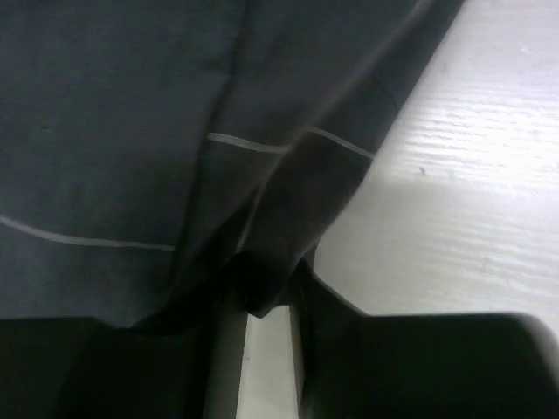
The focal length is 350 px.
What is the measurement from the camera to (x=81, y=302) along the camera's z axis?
0.146 meters

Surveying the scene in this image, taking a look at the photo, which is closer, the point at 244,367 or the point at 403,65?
the point at 403,65

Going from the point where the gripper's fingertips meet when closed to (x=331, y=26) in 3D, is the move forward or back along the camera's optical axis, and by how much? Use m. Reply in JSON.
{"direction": "back", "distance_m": 0.028}

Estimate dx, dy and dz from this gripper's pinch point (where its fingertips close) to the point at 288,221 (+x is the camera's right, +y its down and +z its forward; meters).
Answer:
(0.008, -0.016, -0.019)

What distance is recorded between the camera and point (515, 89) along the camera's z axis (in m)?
0.133

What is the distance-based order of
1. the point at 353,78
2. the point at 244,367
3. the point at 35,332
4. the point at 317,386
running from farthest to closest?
the point at 244,367 > the point at 353,78 > the point at 317,386 > the point at 35,332

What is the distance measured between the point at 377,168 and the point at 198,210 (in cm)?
7.9

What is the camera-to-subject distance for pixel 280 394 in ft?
0.586

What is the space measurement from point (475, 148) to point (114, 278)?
158mm

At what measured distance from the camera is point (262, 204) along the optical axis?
0.130 m

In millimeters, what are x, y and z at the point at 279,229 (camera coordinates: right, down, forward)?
(0, 6, 129)

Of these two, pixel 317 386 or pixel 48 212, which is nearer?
pixel 317 386

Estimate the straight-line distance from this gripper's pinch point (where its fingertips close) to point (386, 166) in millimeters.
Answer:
65

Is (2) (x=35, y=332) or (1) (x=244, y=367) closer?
(2) (x=35, y=332)

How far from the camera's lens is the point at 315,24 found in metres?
0.121

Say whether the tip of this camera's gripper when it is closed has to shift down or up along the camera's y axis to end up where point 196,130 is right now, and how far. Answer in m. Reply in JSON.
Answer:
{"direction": "up", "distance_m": 0.051}

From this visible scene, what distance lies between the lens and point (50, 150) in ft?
0.478

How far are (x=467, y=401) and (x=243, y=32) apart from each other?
0.432 ft

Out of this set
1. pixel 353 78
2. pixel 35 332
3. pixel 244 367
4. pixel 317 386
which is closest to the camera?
pixel 35 332

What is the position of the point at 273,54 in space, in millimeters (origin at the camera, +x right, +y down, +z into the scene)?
(-3, -57, 125)

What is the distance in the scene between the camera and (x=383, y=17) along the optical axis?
120mm

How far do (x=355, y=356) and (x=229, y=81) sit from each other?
11.5cm

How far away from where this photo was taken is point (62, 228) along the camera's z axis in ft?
0.473

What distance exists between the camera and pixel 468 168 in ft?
0.462

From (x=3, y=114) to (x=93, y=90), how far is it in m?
0.041

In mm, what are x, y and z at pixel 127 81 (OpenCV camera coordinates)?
(-63, -53, 139)

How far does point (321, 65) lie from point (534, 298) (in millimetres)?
123
